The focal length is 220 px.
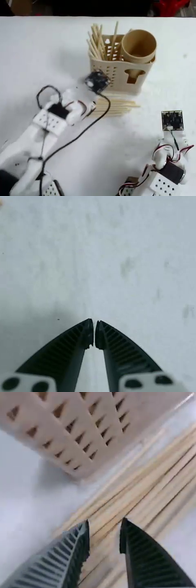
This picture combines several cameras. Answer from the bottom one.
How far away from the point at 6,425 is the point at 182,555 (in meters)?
0.146

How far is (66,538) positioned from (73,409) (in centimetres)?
6.7

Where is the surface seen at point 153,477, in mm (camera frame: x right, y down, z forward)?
(46, -11, 185)

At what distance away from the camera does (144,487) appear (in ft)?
0.607

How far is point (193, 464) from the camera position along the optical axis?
0.588ft

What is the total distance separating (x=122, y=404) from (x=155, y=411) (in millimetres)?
46

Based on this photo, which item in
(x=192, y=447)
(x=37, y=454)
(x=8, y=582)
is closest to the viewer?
(x=8, y=582)

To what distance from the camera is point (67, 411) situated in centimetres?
11.8

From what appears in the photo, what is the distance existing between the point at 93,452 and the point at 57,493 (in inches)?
2.24

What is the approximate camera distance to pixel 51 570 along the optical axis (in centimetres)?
9.1

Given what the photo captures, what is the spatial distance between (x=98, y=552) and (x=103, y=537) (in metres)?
0.013

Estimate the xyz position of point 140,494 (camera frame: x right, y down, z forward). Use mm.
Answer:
(35, 4, 185)

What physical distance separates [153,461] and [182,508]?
4.6 cm

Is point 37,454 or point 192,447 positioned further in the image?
point 37,454

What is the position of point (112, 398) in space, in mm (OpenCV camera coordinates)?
(8, -54, 130)

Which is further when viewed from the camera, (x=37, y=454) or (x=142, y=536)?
(x=37, y=454)

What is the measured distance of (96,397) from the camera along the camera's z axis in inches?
4.79

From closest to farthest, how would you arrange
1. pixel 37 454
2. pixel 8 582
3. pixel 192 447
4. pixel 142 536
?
pixel 8 582 < pixel 142 536 < pixel 192 447 < pixel 37 454

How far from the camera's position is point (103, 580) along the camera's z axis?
17.9 cm

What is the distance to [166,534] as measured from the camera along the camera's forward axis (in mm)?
174

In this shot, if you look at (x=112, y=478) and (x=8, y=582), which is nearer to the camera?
(x=8, y=582)

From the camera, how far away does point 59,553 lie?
0.102m

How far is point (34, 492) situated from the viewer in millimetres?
212
